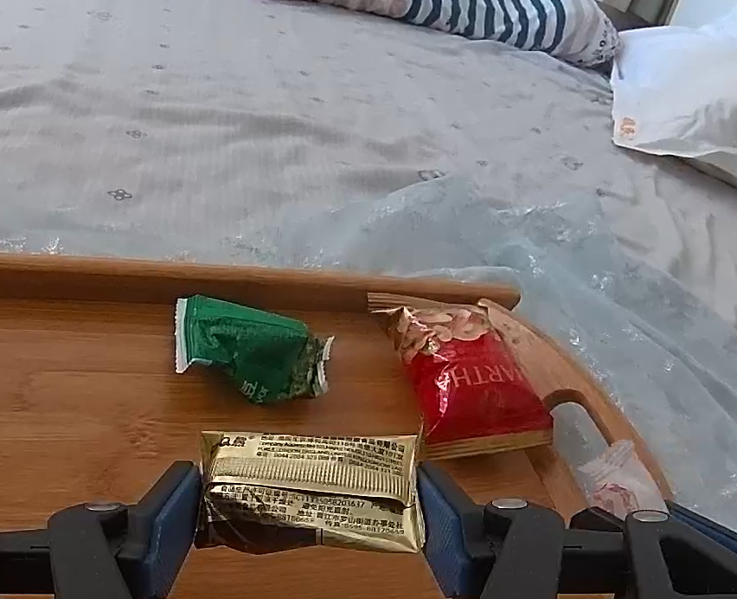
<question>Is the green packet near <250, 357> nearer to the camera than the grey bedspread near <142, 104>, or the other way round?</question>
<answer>The green packet is in front.</answer>
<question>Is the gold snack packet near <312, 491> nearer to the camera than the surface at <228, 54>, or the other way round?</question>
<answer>The gold snack packet near <312, 491> is in front.</answer>
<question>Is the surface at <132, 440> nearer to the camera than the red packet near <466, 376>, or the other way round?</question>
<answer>The surface at <132, 440> is in front.</answer>
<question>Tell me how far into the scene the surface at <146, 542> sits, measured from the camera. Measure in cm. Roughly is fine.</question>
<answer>The surface at <146, 542> sits about 9 cm away.</answer>
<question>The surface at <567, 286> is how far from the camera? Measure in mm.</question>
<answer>Its depth is about 409 mm.</answer>
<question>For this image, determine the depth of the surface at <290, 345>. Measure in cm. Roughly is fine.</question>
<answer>Its depth is about 25 cm.</answer>
